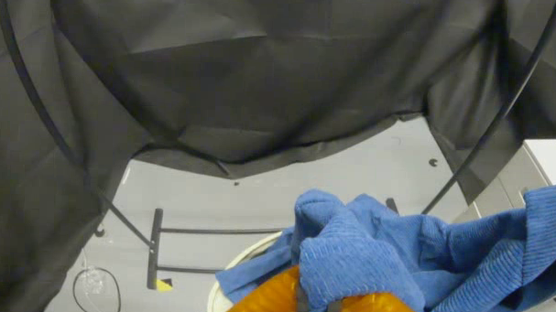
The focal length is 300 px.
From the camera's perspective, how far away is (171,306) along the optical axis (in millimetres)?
888

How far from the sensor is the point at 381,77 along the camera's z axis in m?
1.043

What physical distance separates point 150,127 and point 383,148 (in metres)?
1.003

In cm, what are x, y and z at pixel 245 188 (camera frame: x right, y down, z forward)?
(-13.2, 15.4, 117.7)

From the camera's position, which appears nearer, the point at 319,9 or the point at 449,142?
the point at 319,9

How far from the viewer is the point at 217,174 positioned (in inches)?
47.43

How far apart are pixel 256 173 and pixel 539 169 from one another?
99.8 cm

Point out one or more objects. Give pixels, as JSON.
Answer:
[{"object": "laundry hamper", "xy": [231, 263]}, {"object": "blue knit garment", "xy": [428, 251]}]

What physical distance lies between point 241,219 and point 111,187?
59.0 cm

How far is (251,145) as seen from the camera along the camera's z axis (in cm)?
114.0

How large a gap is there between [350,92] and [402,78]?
0.246m

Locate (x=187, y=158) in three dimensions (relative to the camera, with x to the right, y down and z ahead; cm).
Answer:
(-39.2, 2.2, 122.2)

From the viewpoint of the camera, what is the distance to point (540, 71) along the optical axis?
2.344 feet

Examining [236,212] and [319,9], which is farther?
[236,212]

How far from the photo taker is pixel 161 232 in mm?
1063

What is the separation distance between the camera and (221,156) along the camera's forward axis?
45.46 inches

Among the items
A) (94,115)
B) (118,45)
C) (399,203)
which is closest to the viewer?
(118,45)

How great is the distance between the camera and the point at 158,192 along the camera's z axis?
116.2 cm
